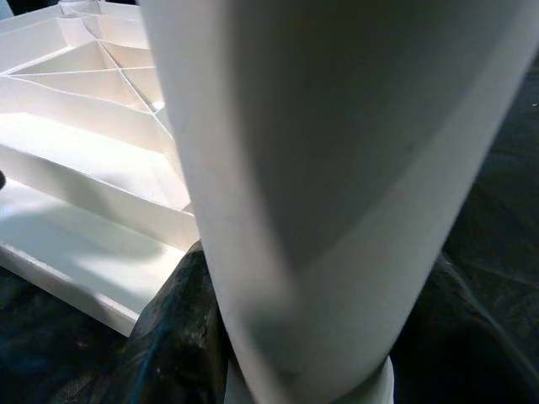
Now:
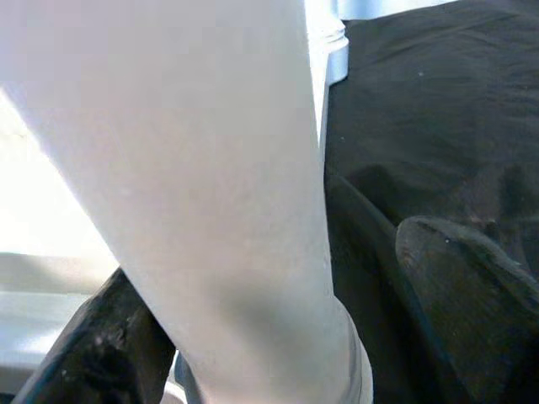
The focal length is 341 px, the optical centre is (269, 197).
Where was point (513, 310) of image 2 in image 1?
out of view
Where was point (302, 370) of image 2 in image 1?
out of view
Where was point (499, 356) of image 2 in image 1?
out of view
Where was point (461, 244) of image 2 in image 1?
on the gripper
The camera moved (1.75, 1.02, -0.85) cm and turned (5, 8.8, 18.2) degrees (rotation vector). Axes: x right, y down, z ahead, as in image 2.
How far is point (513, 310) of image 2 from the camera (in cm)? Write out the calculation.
Match in image 1: out of view, so can't triangulate
Estimated depth ≈ 6.0 cm
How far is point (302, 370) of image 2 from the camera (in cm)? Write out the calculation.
Match in image 1: out of view, so can't triangulate
Estimated depth ≈ 6.6 cm
